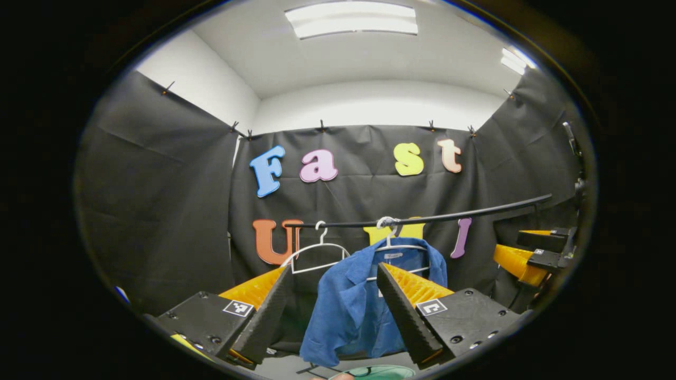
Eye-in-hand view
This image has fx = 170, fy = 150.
Query: Which is more close to camera, the blue fabric jacket at 359,306 or the spot at 311,105?
Result: the blue fabric jacket at 359,306
Query: What distance separates the blue fabric jacket at 359,306 from the spot at 481,226? Don't use digits.
Result: thirty-five inches
Query: Where along the depth axis is the spot at 275,103, counting from the camera? Don't use digits.
Result: ninety-two inches
